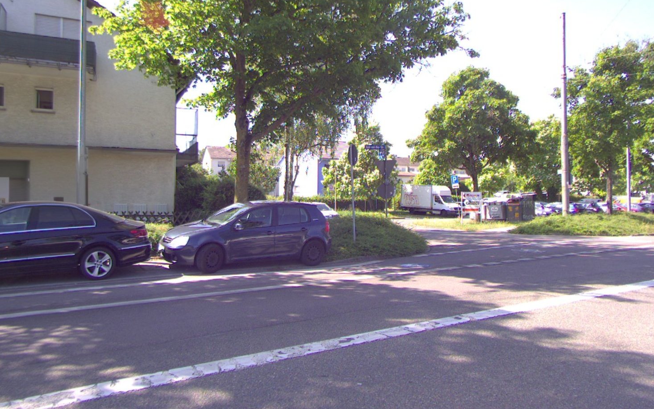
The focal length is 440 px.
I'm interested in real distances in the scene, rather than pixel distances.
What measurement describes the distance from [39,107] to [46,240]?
10.9m

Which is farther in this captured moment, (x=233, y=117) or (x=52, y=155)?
(x=52, y=155)

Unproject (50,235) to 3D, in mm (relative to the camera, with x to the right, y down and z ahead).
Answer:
(-5025, 537, 7682)

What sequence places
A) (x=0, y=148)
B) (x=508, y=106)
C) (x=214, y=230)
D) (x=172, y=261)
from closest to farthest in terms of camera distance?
(x=214, y=230) < (x=172, y=261) < (x=0, y=148) < (x=508, y=106)

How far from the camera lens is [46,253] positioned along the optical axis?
7.63 m

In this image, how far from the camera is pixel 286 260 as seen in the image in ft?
35.3

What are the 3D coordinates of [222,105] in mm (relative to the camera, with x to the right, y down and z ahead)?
(-3825, -3467, 15786)

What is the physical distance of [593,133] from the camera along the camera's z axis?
912 inches

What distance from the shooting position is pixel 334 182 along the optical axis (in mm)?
46218

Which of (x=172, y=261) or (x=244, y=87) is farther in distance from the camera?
(x=244, y=87)

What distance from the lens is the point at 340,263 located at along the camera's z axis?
10332mm

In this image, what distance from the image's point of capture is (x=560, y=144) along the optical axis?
920 inches

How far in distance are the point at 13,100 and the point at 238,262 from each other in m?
11.9

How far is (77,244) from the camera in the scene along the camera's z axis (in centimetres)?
794

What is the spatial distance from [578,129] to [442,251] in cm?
1535

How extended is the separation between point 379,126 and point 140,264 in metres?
41.8

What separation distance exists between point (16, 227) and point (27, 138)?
34.1 feet

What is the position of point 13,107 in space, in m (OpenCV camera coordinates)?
(-11.65, -3.44, 15.43)

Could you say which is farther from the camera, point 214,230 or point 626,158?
point 626,158

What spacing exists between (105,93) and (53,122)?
2.21 m

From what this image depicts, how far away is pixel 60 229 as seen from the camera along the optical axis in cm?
778

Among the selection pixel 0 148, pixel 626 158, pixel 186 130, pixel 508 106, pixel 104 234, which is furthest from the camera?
pixel 626 158

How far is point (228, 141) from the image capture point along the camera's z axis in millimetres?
14228
